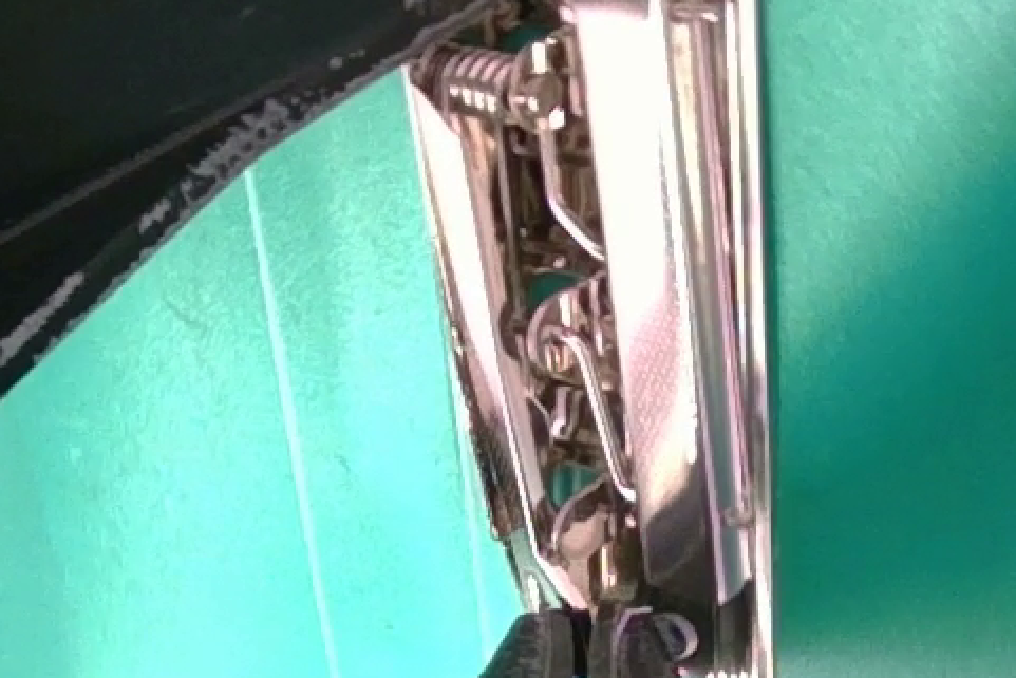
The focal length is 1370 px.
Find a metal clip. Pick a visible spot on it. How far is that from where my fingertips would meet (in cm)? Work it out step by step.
Where the fingertips would meet: pixel (571, 643), depth ≈ 14.9 cm
Metal clip: pixel (590, 113), depth ≈ 12.0 cm
Forward = object depth − fingertip depth = 12.0 − 14.9 = -2.9 cm
Right of the fingertips ≈ 0.2 cm
Down from the fingertips ≈ -5.0 cm
Straight-line distance = √(forward² + right² + down²) = √((-2.9)² + 0.2² + (-5.0)²) = 5.8 cm
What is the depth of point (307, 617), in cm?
17.7
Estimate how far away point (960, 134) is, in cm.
11.1
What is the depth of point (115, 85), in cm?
10.0
